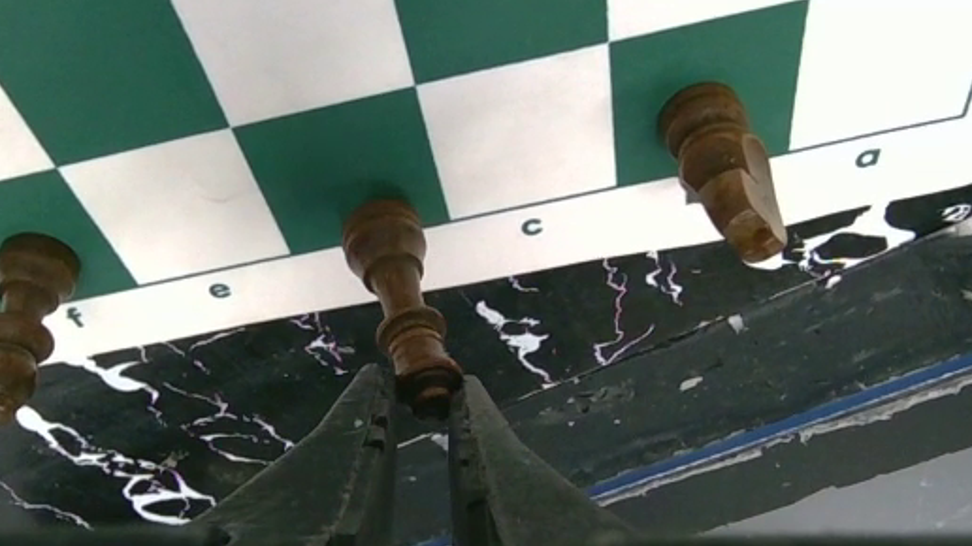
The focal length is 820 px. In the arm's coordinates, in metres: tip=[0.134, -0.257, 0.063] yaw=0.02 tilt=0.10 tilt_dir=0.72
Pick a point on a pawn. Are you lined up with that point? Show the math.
Pawn: at (34, 264)
Where the gripper would land: (410, 266)
Error right in the image ≈ -0.079 m
Error up in the image ≈ 0.000 m
Image right, in the arm's axes = (cos(yaw), sin(yaw)) = (cos(0.02), sin(0.02)) = (1.000, 0.020)
Image up, in the arm's axes = (-sin(yaw), cos(yaw)) = (-0.020, 1.000)
Move = error right × image right + error up × image up = -0.079 × (1.000, 0.020) + 0.000 × (-0.020, 1.000) = (-0.079, -0.002) m
Target = tip + move = (0.134, -0.257) + (-0.079, -0.002) = (0.055, -0.259) m
Length of the move = √((-0.079)² + (-0.002)²) = 0.079 m
Lined up (within 0.02 m)? 0.079 ≥ 0.02, so no
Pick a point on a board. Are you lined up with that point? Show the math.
Board: at (134, 42)
Where the gripper would land: (410, 266)
Error right in the image ≈ -0.047 m
Error up in the image ≈ 0.047 m
Image right, in the arm's axes = (cos(yaw), sin(yaw)) = (cos(0.02), sin(0.02)) = (1.000, 0.020)
Image up, in the arm's axes = (-sin(yaw), cos(yaw)) = (-0.020, 1.000)
Move = error right × image right + error up × image up = -0.047 × (1.000, 0.020) + 0.047 × (-0.020, 1.000) = (-0.048, 0.046) m
Target = tip + move = (0.134, -0.257) + (-0.048, 0.046) = (0.086, -0.211) m
Length of the move = √((-0.048)² + 0.046²) = 0.066 m
Lined up (within 0.02 m)? 0.066 ≥ 0.02, so no
